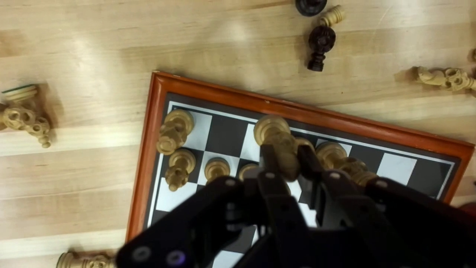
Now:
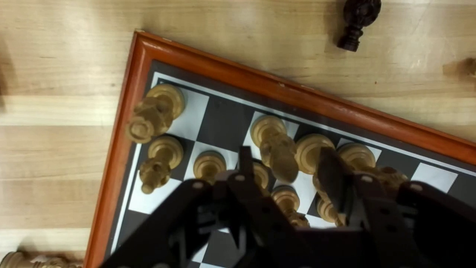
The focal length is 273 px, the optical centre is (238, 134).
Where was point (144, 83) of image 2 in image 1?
[162, 110]
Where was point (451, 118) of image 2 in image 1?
[408, 115]
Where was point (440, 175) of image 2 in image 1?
[402, 161]
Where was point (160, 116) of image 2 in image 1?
[178, 134]
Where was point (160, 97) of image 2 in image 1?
[175, 120]
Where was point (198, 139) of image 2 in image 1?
[206, 149]
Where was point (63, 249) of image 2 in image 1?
[104, 248]
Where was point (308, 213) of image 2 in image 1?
[299, 201]
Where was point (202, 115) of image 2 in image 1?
[207, 130]
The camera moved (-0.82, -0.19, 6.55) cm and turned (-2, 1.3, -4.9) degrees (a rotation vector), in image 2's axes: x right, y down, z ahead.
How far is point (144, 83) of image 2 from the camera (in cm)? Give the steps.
Same point in image 1: (162, 110)
Lens distortion: small
Corrected for the turn = (162, 110) rotated by (2, -1.3, 4.9) degrees = (158, 93)
Shift in x = 158 - 144 = 14 px
Pixels from centre = 158 - 238 = -80 px
Depth = (focal length × move right - pixels from centre × move ahead) / shift = (273 × (-0.82) - (-80) × 6.55) / 14 = (-223.86 - (-524)) / 14 = 300.14 / 14 = 21.4 cm
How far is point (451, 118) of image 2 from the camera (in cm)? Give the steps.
Same point in image 1: (408, 115)
Lens distortion: small
Corrected for the turn = (408, 115) rotated by (2, -1.3, 4.9) degrees = (401, 120)
Shift in x = 401 - 451 = -50 px
Pixels from centre = 401 - 238 = 163 px
Depth = (focal length × move right - pixels from centre × move ahead) / shift = (273 × (-0.82) - 163 × 6.55) / (-50) = (-223.86 - 1067.65) / (-50) = -1291.51 / (-50) = 25.8 cm
